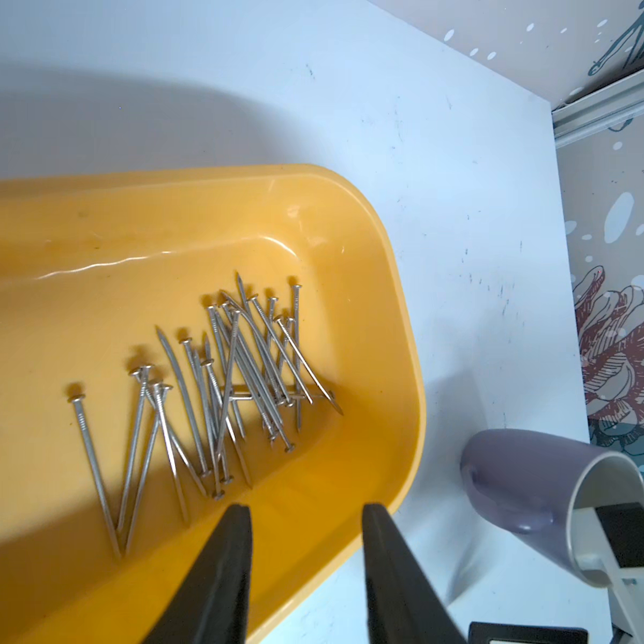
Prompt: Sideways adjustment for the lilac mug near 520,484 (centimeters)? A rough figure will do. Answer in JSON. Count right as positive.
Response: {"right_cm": 15}

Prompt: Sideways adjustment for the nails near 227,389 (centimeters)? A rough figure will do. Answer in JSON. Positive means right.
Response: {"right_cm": -5}

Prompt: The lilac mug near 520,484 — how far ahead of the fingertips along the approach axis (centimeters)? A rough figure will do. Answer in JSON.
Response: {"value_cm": 12}

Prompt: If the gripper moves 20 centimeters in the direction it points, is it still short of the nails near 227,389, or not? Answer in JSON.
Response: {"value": false}

